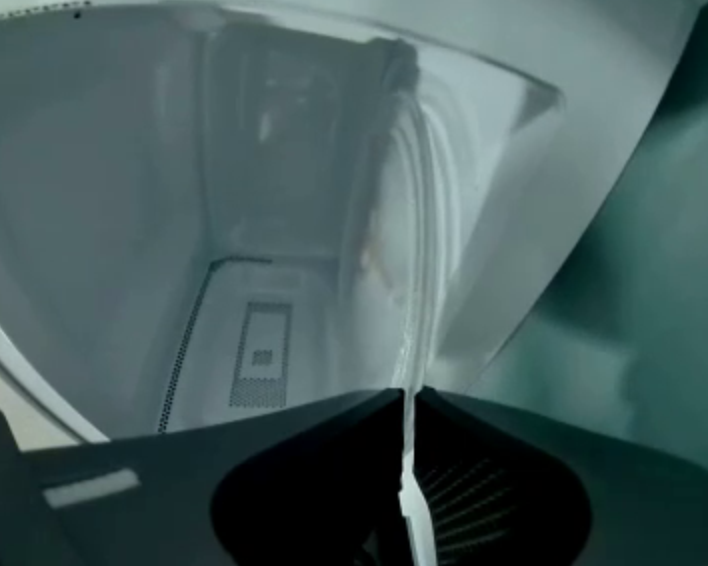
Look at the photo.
Input: When you look at this picture and think about how far things are from the camera, which would you say is nearer, pixel column 165, row 323 or pixel column 237, row 219?
Output: pixel column 165, row 323
Input: Tell me the distance between the camera and pixel column 329, row 217. (in cm) Just the number.
Output: 36.5
Input: Note to self: check how much farther pixel column 249, row 303 is from the camera than pixel column 199, row 195. (in cm) Just the number.
Output: 5.1
Input: Let me know the depth of pixel column 193, row 133. (in cm) Just the number.
Output: 26.8
Input: How much distance separates the camera from pixel column 201, row 123? (in cm) Just the number.
Output: 26.6
Input: how far apart pixel column 165, row 323 and pixel column 237, row 219
(in cm) Just the number.
Output: 14.4
Input: How distant is pixel column 193, row 133 from pixel column 329, row 217? (in cm) Just the number.
Output: 17.5
